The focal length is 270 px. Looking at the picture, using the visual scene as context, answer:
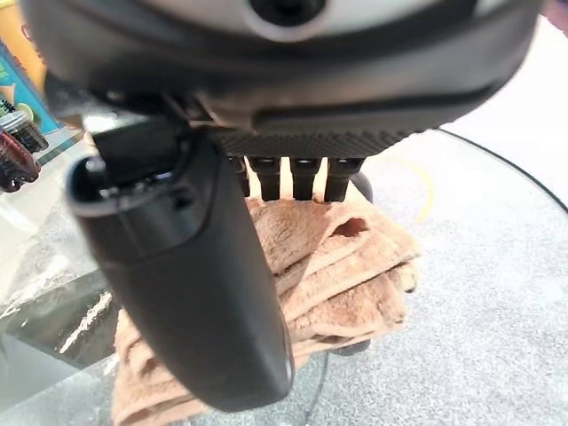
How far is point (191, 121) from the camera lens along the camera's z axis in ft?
0.195

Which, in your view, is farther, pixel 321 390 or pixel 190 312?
pixel 321 390

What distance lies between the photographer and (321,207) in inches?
6.46

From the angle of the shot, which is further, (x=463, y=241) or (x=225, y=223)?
(x=463, y=241)

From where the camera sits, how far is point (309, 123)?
0.060m

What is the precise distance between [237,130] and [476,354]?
1.822ft

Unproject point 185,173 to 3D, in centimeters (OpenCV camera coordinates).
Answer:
(-2.1, -1.1, 6.0)

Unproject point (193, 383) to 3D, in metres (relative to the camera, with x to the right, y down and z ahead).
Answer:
(-0.029, 0.054, 0.089)

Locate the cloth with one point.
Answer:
[346,267]

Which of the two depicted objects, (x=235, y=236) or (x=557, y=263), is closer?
(x=235, y=236)

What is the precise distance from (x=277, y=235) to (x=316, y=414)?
15.77 inches

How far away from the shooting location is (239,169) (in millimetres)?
131

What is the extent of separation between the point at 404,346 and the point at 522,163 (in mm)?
650

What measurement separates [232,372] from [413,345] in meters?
0.472

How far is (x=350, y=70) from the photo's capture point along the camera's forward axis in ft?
0.164

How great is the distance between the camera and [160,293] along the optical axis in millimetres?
69

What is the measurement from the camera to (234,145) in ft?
0.245

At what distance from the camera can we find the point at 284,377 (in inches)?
4.10
